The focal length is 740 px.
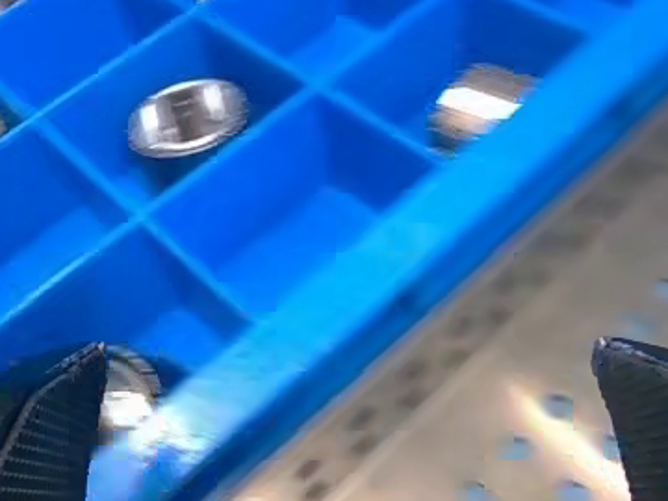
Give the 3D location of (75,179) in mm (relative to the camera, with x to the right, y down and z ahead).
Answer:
(-75, -21, 209)

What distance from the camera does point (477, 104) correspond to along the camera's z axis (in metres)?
0.212

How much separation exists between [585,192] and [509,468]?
0.091m

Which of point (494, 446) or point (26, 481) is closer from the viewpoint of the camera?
point (26, 481)

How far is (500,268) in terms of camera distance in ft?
0.723

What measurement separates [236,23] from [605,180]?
124 millimetres

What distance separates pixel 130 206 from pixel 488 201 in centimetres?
8.7

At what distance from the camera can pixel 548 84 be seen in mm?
177

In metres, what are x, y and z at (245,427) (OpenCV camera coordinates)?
(-0.016, 0.032, 0.132)

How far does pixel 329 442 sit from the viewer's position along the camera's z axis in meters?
0.193

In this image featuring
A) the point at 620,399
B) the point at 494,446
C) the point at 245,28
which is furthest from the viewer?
the point at 245,28

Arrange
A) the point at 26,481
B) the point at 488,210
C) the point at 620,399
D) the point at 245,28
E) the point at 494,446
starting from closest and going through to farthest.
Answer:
the point at 26,481 → the point at 620,399 → the point at 488,210 → the point at 494,446 → the point at 245,28

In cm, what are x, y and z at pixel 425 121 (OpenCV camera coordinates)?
(2.8, -4.0, 23.4)

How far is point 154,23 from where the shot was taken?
0.801 ft

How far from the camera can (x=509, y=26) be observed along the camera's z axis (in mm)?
219

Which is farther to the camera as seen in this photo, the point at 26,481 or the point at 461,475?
the point at 461,475

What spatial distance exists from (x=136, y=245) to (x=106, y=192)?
0.91 inches

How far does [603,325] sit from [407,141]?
0.249 feet

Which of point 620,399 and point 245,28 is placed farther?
point 245,28

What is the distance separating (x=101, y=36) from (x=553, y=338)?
17.7 centimetres

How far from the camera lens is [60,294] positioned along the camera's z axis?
0.545ft

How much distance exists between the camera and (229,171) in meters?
0.190

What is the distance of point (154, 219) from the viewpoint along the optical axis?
17.9 cm
